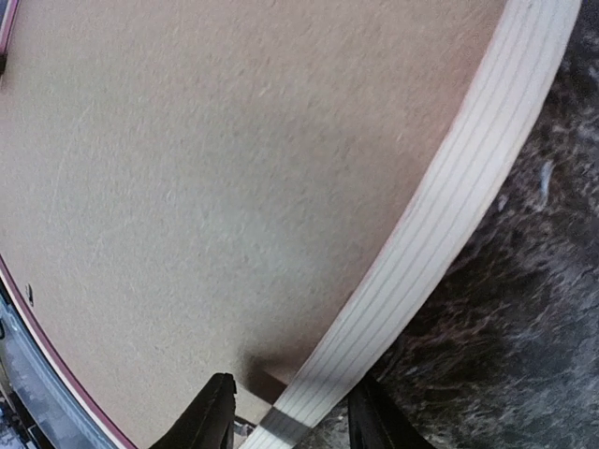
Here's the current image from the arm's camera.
How far from the camera would you say point (211,406) is in millimeters? Reply in plain English.
Its depth is about 72 millimetres.

How far is it from point (373,338) over to point (75,174) in millimeters? Reply in plain English.
About 148 millimetres apart.

With point (530,224) as zero, what's the depth of point (75,174) in millimeters? Reply in plain English.
Around 67 millimetres, I think.

Estimate depth: point (269,137). In millimeters, please. Reply in plain English.
About 88 millimetres from the camera.

How much distance separates the camera from point (156,101) in millimeters? Reply in plain English.
That's 103 millimetres.

How far back from the lens is point (373,338) in millimeters? Reply in plain English.
I'd say 76 millimetres.

